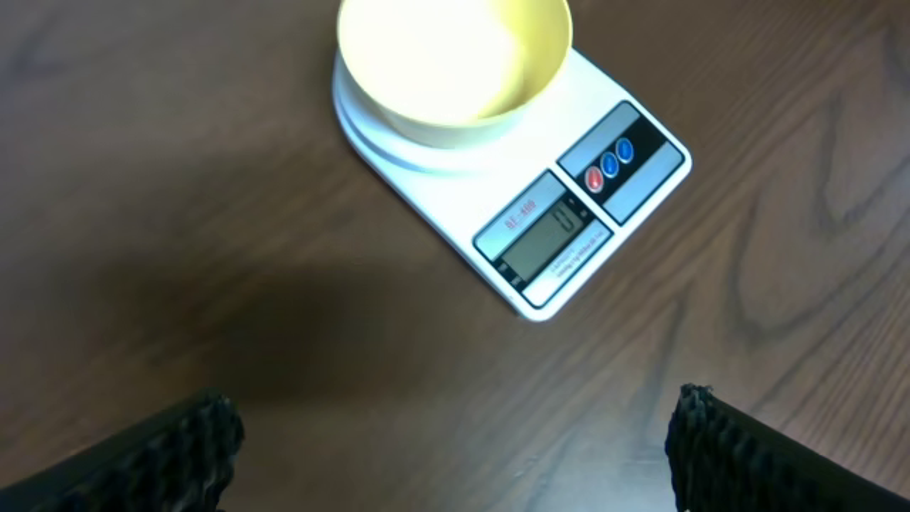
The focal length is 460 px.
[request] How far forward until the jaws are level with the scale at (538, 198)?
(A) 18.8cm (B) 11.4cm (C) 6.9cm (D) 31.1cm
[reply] (A)
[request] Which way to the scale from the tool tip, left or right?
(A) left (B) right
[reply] (B)
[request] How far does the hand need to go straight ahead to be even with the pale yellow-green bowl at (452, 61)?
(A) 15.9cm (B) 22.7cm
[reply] (B)
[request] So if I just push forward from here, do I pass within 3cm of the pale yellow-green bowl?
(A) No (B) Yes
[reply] (A)
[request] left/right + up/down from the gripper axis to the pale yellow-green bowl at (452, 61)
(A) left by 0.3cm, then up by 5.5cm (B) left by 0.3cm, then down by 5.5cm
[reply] (A)
